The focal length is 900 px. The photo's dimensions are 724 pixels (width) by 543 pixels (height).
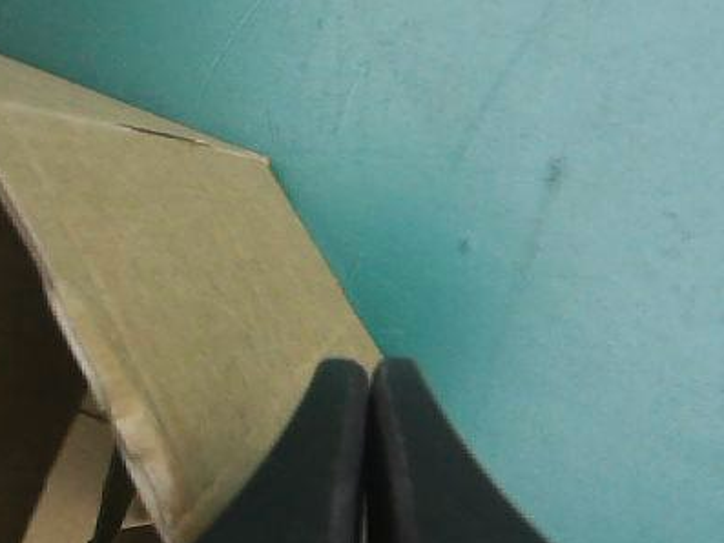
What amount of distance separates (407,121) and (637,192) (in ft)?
0.256

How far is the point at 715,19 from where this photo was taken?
0.287 m

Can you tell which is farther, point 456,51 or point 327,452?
point 456,51

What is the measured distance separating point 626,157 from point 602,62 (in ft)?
0.105

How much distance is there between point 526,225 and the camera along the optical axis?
295mm

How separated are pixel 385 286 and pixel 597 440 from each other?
0.084 meters

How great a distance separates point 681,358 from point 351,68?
0.467 ft

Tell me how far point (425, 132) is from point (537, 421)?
0.101 m

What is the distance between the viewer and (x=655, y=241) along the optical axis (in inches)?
11.54

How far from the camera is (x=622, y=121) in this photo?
291 millimetres

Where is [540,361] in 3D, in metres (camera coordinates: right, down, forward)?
(0.058, 0.029, 0.297)

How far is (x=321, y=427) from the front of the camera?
3.90 inches

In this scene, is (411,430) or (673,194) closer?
(411,430)

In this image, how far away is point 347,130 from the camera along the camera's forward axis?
29.5cm

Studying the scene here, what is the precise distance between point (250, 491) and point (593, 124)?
23.2 centimetres

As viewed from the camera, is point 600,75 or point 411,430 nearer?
point 411,430

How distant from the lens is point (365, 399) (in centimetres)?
10.8

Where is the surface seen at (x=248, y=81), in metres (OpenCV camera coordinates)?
(-0.038, -0.063, 0.295)

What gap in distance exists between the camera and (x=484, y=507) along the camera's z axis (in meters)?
0.086

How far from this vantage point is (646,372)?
0.296 meters

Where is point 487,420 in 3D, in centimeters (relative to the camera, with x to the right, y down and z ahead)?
(4.1, 4.8, 29.9)
